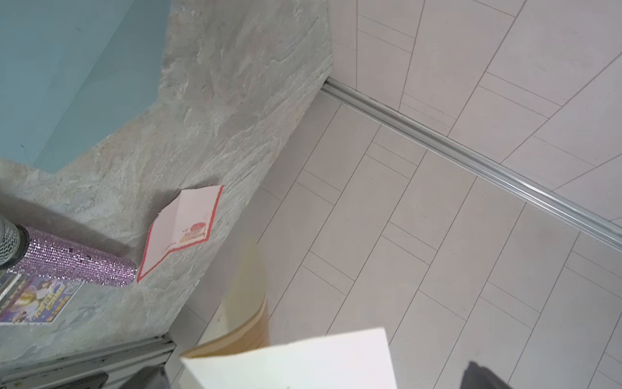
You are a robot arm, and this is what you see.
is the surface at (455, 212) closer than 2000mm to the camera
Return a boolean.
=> true
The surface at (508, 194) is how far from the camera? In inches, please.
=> 28.6in
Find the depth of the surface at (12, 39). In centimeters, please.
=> 24.9cm
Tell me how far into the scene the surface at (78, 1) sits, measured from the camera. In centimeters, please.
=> 27.3cm
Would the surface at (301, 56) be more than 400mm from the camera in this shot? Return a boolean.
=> true
